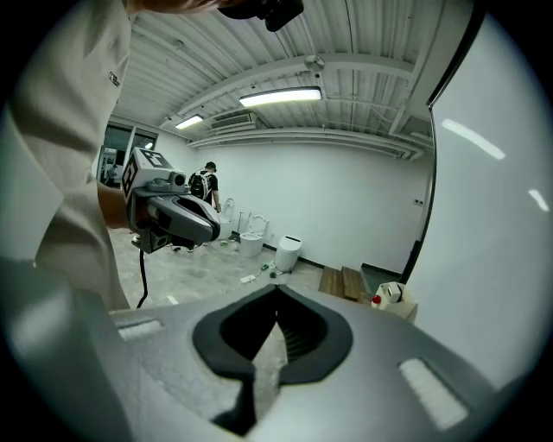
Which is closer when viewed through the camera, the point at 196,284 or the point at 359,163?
the point at 196,284

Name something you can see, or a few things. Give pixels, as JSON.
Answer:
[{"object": "person", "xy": [207, 186]}]

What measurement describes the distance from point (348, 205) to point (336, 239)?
0.683 metres

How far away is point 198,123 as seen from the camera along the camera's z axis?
2.664m

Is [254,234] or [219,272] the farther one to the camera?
[254,234]

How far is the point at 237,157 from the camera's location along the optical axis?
323.3 centimetres

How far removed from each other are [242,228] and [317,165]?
7.547 feet

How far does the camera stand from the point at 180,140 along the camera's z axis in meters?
3.425

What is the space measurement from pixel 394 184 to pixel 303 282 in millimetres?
2403

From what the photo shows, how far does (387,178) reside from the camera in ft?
6.236

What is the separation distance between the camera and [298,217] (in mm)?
2652

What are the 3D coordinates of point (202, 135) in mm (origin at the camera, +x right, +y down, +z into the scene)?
(-2350, -2737, 3337)

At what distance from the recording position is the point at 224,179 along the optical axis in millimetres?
3441

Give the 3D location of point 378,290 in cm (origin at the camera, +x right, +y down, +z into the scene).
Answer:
(36.9, 24.8, 36.6)

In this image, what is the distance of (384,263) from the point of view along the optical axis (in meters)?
2.004

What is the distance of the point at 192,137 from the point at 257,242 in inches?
166.81

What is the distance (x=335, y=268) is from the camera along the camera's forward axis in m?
2.384
